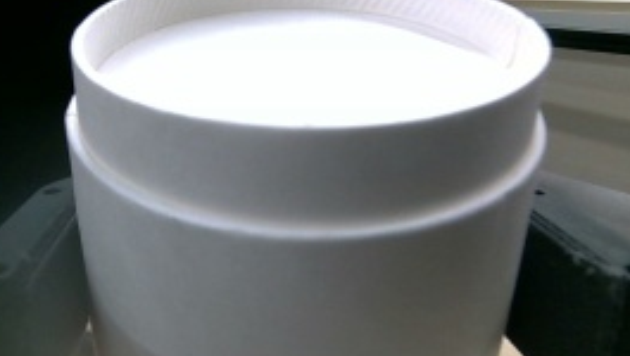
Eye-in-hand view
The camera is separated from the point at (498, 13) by 8.2 centimeters.
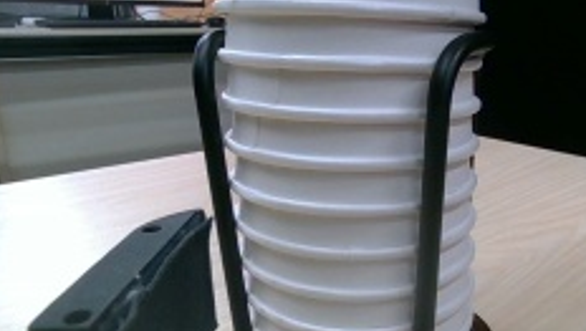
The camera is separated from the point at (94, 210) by 42.5 centimeters.
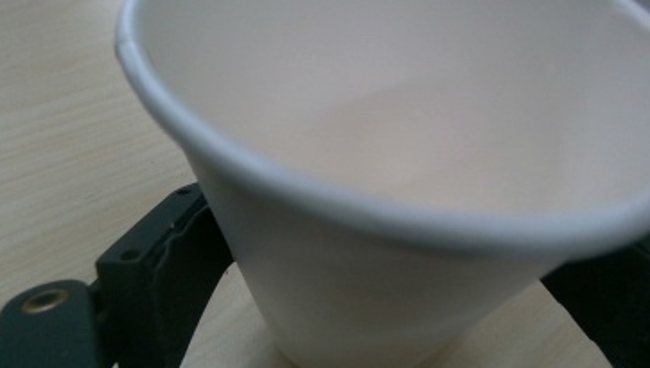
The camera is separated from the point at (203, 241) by 8.1 centimeters.
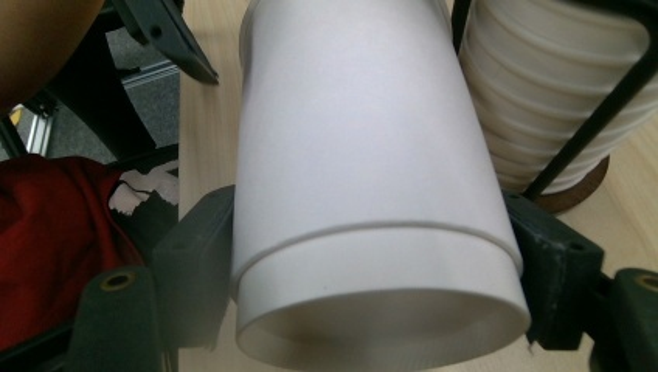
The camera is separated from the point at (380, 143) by 6.0 centimeters.
